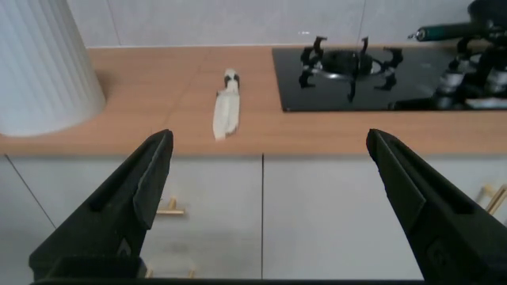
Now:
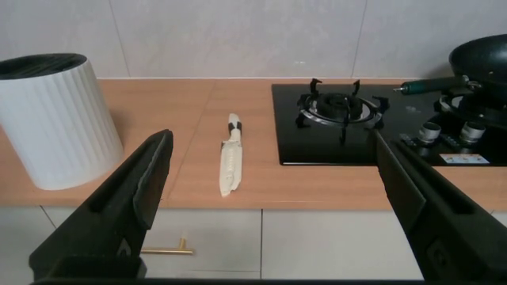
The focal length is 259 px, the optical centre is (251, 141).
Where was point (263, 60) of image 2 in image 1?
[262, 29]
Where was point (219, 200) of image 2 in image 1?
[213, 144]
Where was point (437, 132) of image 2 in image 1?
[461, 78]
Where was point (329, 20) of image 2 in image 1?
out of view
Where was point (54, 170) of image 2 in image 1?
[23, 117]
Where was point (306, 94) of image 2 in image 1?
[310, 50]
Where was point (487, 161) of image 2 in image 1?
out of view
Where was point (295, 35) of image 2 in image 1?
out of view
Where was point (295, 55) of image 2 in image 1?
[296, 22]
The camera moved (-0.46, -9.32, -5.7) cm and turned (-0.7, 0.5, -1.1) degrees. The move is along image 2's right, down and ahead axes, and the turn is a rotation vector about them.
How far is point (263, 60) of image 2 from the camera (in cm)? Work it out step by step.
Same point in image 1: (262, 29)
Lens distortion: small
With the camera's turn undone = (262, 29) rotated by (0.7, -0.5, 1.1) degrees = (262, 25)
Disparity in y = 25 - 60 = -35 px
Pixels from centre = 25 - 141 = -116 px
Depth = (focal length × move down - pixels from centre × move ahead) / disparity = (259 × (-9.32) - (-116) × (-5.7)) / (-35) = (-2413.88 - 661.2) / (-35) = -3075.08 / (-35) = 87.9 cm
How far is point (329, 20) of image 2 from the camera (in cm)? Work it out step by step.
Same point in image 1: out of view, so can't triangulate
Depth by eye ≈ 80.9 cm
